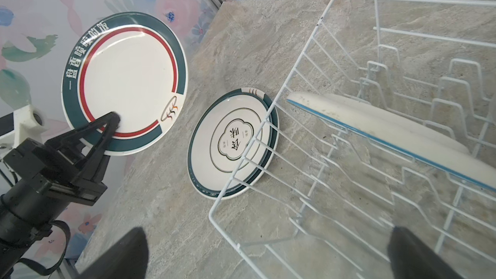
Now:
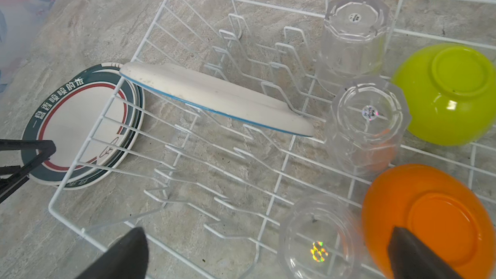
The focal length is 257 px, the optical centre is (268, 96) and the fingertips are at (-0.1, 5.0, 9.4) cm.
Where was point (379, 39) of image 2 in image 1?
out of view
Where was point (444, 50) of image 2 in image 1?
out of view
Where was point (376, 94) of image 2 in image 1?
out of view
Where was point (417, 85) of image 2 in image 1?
out of view
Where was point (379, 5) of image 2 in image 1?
out of view
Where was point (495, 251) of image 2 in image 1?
out of view
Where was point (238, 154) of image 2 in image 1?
[386, 198]
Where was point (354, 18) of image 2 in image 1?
out of view
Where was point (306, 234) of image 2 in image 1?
out of view
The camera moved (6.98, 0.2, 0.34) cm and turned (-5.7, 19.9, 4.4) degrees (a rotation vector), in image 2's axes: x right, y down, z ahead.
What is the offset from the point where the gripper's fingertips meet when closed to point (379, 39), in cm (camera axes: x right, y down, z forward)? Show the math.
In image 1: out of view, so can't triangulate
Estimated depth ≈ 26.2 cm
Right of the camera ≈ 11.4 cm
Down from the camera ≈ -5.4 cm
From the fingertips = (right, down, depth) − fingertips = (11.4, -5.4, 26.2) − (-0.1, 5.0, 9.4) = (11.5, -10.4, 16.8) cm
Between the fingers? no
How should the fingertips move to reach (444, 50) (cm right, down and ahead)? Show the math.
In image 1: out of view, so can't triangulate
Estimated depth ≈ 26.2 cm
Right of the camera ≈ 18.1 cm
Down from the camera ≈ -4.4 cm
From the fingertips = (right, down, depth) − fingertips = (18.1, -4.4, 26.2) − (-0.1, 5.0, 9.4) = (18.2, -9.4, 16.8) cm
Between the fingers? no
